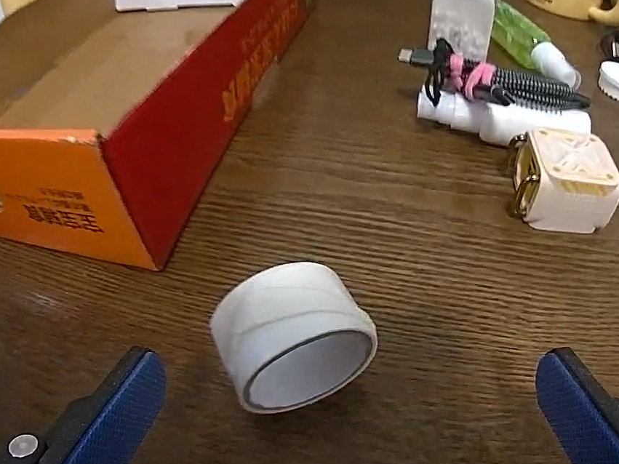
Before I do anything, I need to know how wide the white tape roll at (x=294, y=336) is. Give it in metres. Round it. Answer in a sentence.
For the white tape roll at (x=294, y=336), the width is 0.04 m.

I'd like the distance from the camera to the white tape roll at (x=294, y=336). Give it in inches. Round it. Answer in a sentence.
From the viewpoint of this photo, the white tape roll at (x=294, y=336) is 4 in away.

